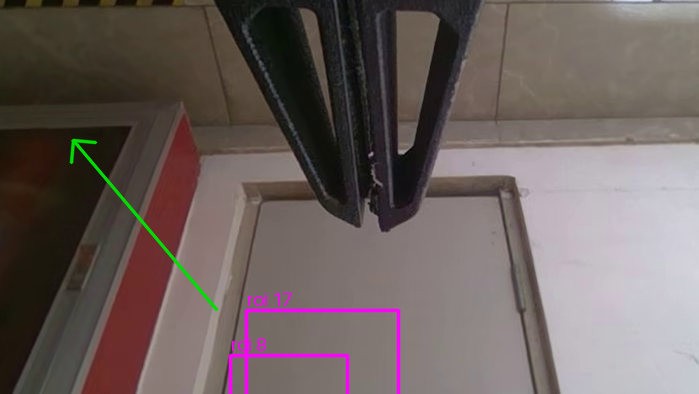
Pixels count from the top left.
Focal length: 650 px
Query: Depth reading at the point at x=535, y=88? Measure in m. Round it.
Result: 1.4 metres
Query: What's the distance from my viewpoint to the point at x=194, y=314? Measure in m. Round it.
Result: 1.2 metres
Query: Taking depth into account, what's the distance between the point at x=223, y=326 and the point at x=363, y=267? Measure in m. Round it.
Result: 0.3 metres
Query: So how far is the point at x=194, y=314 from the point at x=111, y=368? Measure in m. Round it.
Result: 0.2 metres
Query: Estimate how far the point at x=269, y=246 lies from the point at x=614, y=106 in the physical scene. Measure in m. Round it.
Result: 0.8 metres
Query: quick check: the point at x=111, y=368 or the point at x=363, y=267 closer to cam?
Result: the point at x=111, y=368
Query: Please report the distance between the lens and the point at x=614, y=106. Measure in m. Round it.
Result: 1.4 metres
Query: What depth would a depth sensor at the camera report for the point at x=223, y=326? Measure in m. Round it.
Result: 1.2 metres
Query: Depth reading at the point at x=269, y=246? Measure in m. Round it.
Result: 1.3 metres
